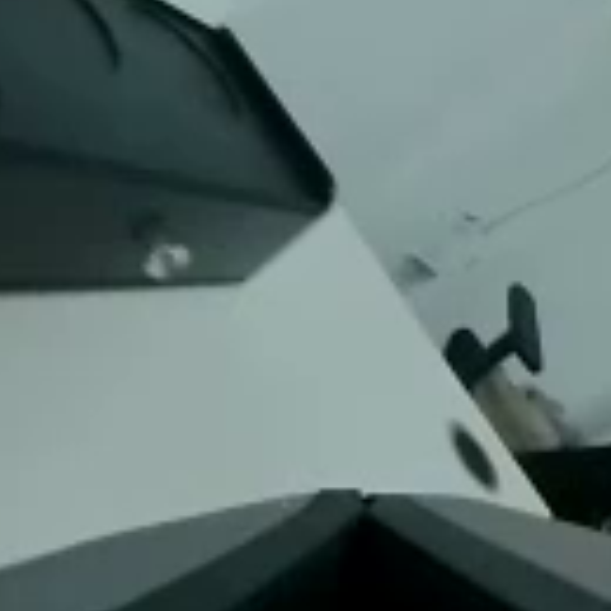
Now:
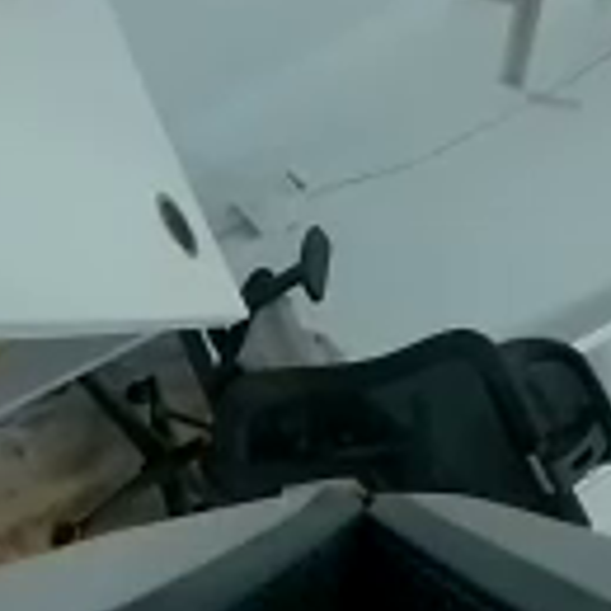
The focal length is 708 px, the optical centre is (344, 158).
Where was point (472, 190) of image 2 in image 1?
out of view
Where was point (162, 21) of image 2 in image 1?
[332, 111]
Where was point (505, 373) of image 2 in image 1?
out of view
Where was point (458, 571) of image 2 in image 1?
on the gripper
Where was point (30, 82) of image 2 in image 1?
[316, 402]
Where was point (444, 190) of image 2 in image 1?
out of view
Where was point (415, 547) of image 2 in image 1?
on the gripper
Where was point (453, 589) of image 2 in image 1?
on the gripper
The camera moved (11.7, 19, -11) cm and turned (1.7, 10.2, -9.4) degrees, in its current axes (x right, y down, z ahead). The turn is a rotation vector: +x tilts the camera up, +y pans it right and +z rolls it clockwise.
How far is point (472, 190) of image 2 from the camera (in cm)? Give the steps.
Same point in image 1: out of view, so can't triangulate
Depth ≈ 231.8 cm
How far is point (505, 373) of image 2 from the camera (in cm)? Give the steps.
Same point in image 1: out of view, so can't triangulate
Depth ≈ 108.3 cm
